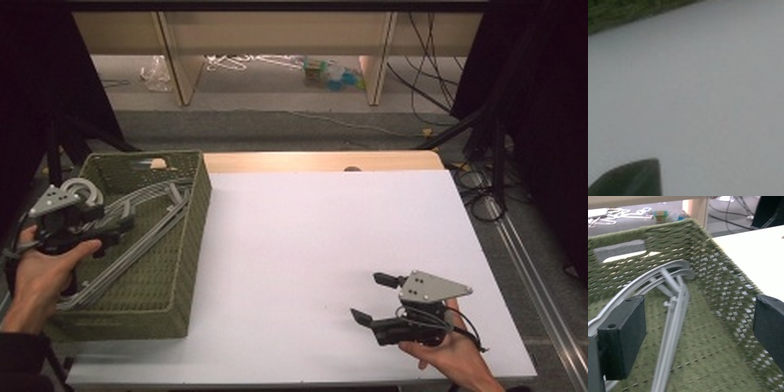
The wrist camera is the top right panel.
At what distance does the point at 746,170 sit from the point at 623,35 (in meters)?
0.185

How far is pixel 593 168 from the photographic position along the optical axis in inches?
10.21

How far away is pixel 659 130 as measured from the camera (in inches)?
10.97

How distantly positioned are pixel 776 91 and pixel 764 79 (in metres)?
0.017

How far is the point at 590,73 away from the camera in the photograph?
0.340 m

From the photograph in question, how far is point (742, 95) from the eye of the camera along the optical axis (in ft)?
0.968

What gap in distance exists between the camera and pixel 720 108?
0.944 feet

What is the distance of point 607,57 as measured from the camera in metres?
0.354

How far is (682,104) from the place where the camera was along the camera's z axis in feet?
0.975

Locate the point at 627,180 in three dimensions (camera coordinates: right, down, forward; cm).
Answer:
(-1.1, 1.7, 9.1)

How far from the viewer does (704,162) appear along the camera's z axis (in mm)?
250

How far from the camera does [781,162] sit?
0.240 metres

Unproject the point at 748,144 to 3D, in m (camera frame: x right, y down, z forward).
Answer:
(0.037, 0.027, 0.256)

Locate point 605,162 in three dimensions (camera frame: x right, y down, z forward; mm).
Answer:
(-44, 37, 262)

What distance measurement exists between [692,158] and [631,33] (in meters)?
0.160
